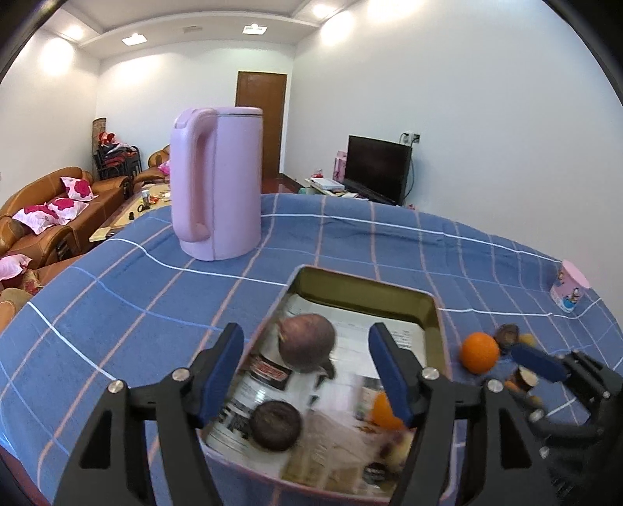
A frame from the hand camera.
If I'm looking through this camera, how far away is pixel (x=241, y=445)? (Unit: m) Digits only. 0.124
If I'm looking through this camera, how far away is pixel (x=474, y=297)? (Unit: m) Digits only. 0.301
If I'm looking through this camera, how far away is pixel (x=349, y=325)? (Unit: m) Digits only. 0.241
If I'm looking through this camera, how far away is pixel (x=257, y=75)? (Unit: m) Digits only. 3.076
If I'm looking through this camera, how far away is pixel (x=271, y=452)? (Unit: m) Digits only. 0.124
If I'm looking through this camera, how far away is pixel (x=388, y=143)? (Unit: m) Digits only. 1.516
